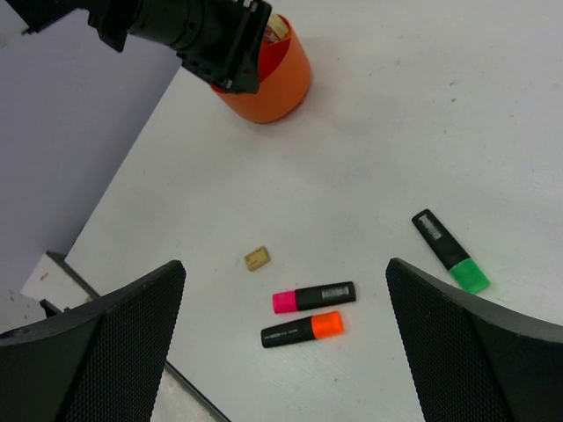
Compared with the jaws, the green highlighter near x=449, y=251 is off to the right.
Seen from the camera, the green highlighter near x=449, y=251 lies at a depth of 36.9 centimeters.
